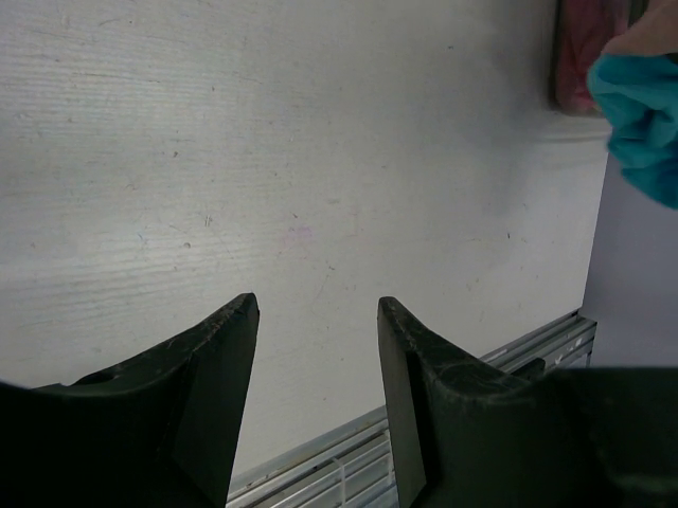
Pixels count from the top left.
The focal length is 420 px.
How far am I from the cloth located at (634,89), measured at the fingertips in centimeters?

Approximately 33.0 cm

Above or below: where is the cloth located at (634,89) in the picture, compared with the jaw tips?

Above

